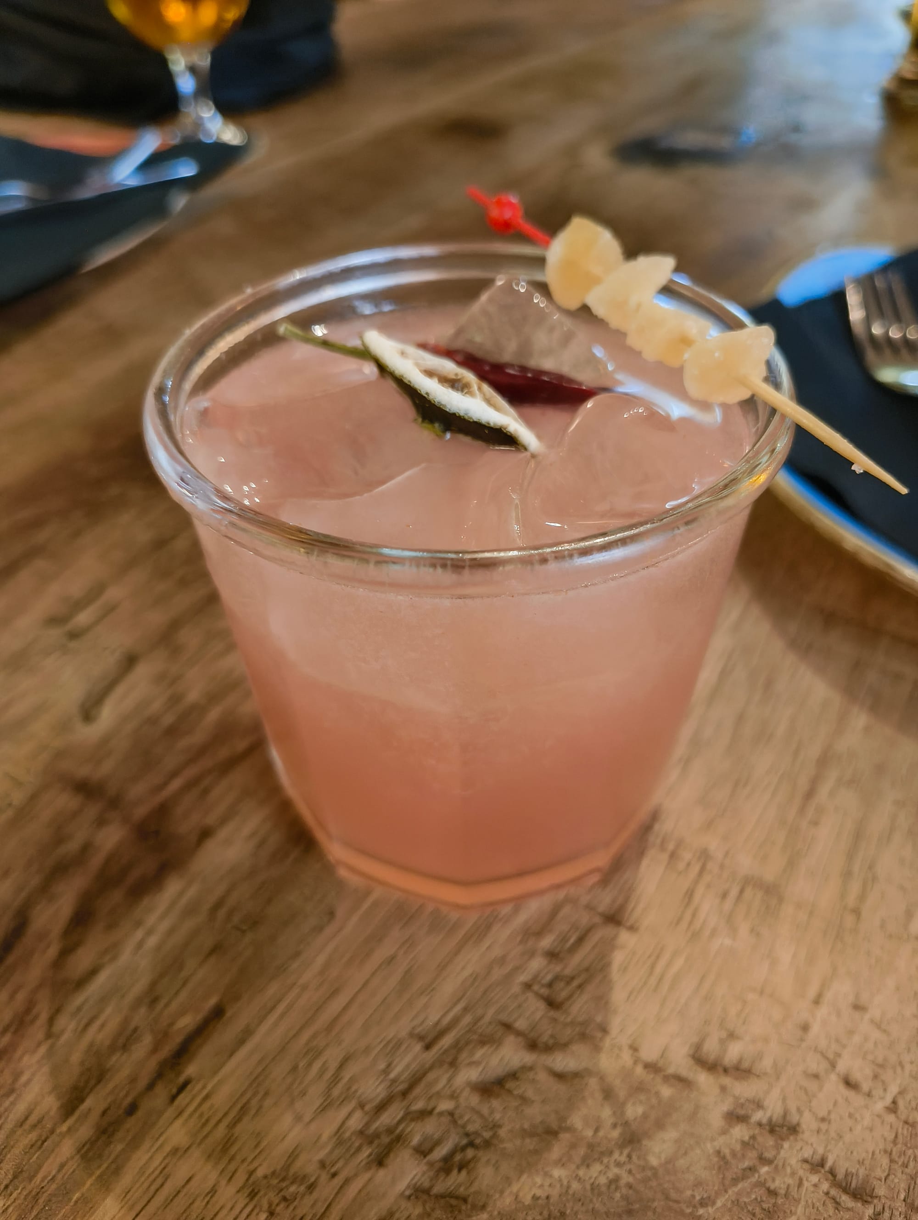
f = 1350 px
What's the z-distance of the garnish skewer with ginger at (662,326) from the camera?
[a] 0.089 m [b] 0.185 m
[b]
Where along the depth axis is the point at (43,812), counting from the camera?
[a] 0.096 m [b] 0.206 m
[b]
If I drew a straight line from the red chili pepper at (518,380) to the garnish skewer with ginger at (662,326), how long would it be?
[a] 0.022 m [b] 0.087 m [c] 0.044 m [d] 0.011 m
[a]
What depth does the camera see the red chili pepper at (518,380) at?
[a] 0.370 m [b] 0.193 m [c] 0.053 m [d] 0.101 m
[b]
